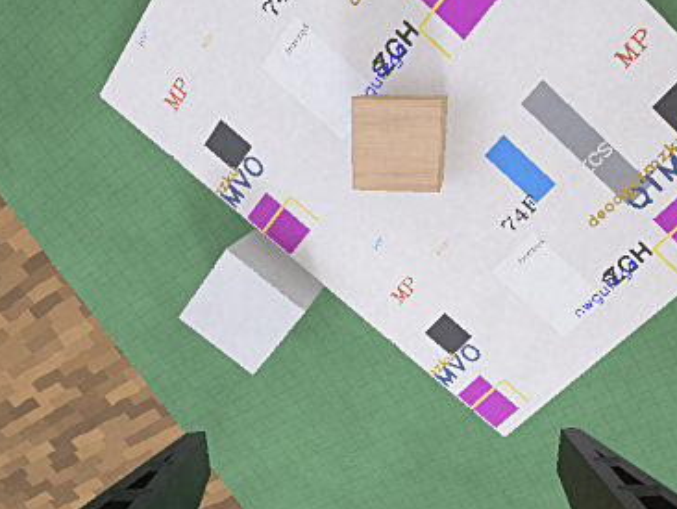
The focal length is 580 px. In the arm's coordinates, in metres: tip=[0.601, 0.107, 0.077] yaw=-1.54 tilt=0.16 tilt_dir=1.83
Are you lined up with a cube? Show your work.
Cube: at (398, 143)
Going straight down, the gripper lands at: (429, 262)
Gap right in the image ≈ -0.010 m
Gap up in the image ≈ 0.054 m
Image right, in the arm's axes = (cos(yaw), sin(yaw)) = (cos(-1.54), sin(-1.54)) = (0.031, -1.000)
Image up, in the arm's axes = (-sin(yaw), cos(yaw)) = (1.000, 0.031)
Move = gap right × image right + gap up × image up = -0.010 × (0.031, -1.000) + 0.054 × (1.000, 0.031) = (0.054, 0.012) m
Goal = tip + move = (0.601, 0.107) + (0.054, 0.012) = (0.655, 0.119) m
Length of the move = √(0.054² + 0.012²) = 0.055 m
Lined up (within 0.02 m)? 0.055 ≥ 0.02, so no
